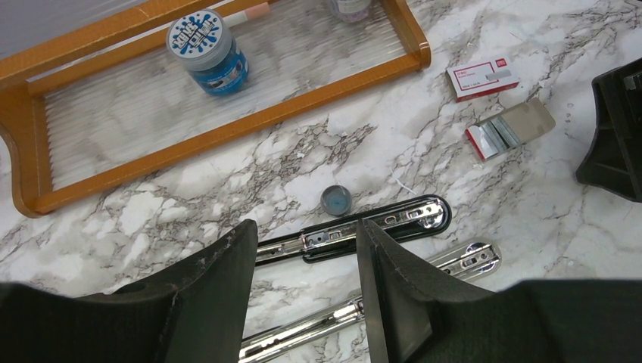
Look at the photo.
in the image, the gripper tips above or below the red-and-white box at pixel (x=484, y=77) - Below.
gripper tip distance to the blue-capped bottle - 10.6 inches.
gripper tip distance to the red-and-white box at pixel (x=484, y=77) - 12.3 inches.
